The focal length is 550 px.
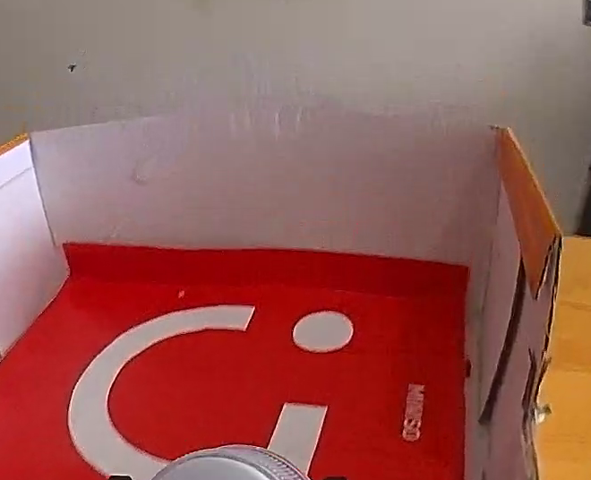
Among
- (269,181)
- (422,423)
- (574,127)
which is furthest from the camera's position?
(574,127)

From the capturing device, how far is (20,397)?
25.5 centimetres

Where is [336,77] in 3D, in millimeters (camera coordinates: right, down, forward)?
(99, -375, 1235)

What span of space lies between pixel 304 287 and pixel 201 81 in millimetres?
1074

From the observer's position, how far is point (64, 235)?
34.4 centimetres

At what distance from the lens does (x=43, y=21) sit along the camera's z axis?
4.125 ft

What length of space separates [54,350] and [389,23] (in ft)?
3.546

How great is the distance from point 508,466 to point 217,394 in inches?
5.57

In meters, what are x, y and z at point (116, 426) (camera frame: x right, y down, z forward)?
(-0.083, 0.086, 0.237)

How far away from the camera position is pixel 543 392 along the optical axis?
10.10 inches

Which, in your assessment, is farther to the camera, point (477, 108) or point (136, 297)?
point (477, 108)

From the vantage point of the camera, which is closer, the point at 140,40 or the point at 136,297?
the point at 136,297

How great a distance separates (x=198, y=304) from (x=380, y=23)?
1.018m

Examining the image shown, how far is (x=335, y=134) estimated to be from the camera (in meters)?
0.286

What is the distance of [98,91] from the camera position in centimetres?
133.7

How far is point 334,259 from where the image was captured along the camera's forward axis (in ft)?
1.027

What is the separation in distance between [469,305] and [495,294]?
0.145 feet

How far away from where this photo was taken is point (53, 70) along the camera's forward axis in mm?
1326

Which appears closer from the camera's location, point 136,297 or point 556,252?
point 556,252

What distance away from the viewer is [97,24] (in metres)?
1.249

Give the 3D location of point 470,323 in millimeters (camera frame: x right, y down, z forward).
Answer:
(96, 42, 289)

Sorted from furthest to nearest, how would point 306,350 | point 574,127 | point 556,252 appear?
point 574,127 → point 306,350 → point 556,252

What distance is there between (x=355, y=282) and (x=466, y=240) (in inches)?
2.72
